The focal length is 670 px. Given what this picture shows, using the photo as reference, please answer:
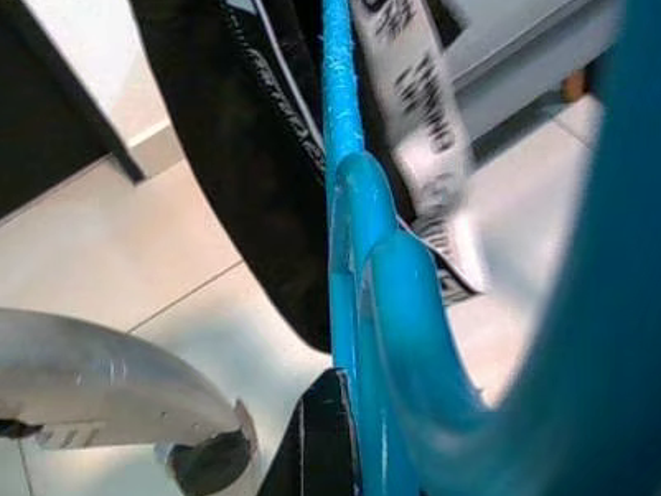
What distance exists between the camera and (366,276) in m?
0.075

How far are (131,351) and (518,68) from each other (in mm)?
633

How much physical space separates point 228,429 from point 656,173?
0.613 m

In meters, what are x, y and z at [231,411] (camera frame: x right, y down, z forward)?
(-0.098, 0.160, 0.644)

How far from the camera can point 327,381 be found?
3.54 inches

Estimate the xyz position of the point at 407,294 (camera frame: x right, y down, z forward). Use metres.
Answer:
(0.008, 0.005, 0.072)

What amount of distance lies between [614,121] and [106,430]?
523 mm

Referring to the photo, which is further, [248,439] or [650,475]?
[248,439]

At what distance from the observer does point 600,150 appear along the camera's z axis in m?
0.062

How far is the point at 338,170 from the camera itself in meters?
0.114

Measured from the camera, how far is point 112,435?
1.720 ft

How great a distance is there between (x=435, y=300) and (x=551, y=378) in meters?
0.016

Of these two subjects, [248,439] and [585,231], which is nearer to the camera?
[585,231]

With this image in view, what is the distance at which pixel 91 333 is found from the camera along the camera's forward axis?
1.635 ft

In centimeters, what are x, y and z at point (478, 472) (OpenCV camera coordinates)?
(1.4, 2.1, 6.2)

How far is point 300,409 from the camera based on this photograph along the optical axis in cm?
8.6

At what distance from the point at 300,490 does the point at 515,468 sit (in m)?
0.024

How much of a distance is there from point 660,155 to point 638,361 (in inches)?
0.71

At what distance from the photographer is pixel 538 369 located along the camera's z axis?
0.204ft

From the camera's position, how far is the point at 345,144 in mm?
128
